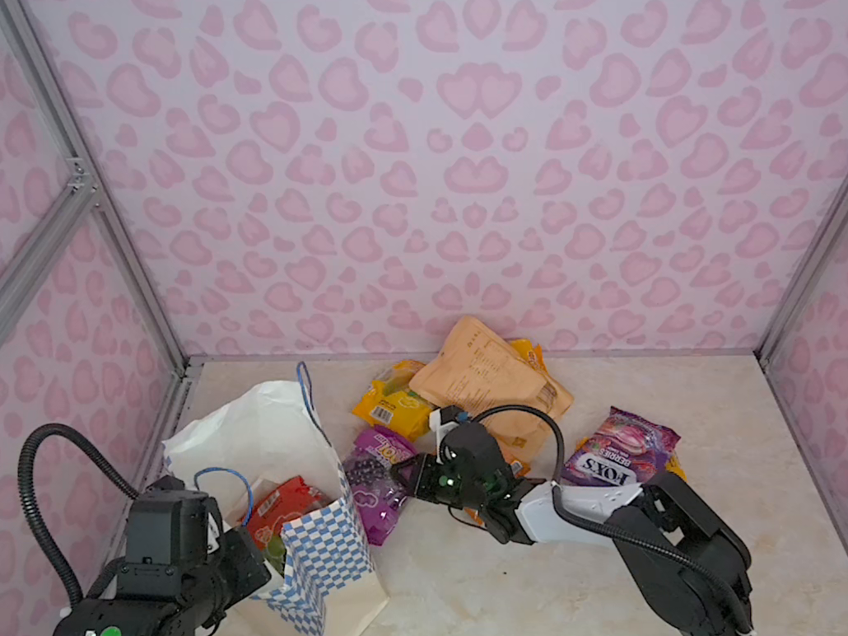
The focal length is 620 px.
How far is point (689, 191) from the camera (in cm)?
100.4
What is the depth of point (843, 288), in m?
1.05
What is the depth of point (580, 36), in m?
0.84
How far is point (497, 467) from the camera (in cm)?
80.6
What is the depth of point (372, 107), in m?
0.90
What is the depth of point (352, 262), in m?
1.10
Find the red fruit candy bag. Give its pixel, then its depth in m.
(271, 510), 0.929 m
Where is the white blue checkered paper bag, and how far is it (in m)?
(328, 586), 0.812 m
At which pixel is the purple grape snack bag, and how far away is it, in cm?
(380, 501), 92.3 cm
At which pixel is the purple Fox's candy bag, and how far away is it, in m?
(623, 448), 0.986 m
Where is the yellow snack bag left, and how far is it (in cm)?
(389, 402), 108.7 cm
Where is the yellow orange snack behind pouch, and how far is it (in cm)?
(523, 344), 117.8 cm
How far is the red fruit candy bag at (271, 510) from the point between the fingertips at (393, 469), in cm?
19.5
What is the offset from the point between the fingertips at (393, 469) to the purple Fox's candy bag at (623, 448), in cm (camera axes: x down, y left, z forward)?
-3.4, -36.8, 0.8
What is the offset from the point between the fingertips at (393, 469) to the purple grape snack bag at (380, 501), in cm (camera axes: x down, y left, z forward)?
4.1, 1.4, -5.5
